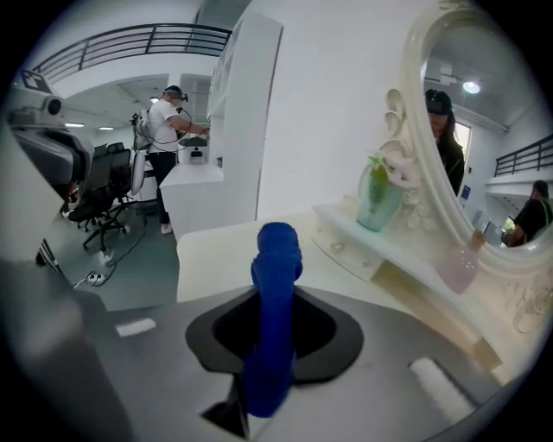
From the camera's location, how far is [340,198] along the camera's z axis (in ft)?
1.352

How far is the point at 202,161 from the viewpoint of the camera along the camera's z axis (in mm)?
1492

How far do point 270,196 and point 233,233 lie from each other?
519 mm

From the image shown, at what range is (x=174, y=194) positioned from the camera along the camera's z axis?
24.18 inches

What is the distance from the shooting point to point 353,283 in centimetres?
22.5

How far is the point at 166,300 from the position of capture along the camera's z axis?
693 millimetres

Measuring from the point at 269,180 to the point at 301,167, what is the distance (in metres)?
0.279

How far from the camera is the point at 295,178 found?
0.582m

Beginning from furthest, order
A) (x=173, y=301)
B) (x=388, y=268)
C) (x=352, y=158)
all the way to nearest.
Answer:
(x=173, y=301) → (x=352, y=158) → (x=388, y=268)

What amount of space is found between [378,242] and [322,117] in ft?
1.519

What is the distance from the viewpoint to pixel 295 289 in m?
0.087

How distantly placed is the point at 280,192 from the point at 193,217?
21.87 inches

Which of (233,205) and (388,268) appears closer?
(388,268)

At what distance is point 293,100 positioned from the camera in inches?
19.22

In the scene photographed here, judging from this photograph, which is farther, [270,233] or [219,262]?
[219,262]

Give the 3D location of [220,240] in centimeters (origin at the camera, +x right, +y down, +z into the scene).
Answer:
(-12.8, 4.6, 28.5)

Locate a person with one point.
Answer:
(168, 120)

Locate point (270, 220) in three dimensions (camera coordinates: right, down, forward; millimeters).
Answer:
(-17, 1, 397)
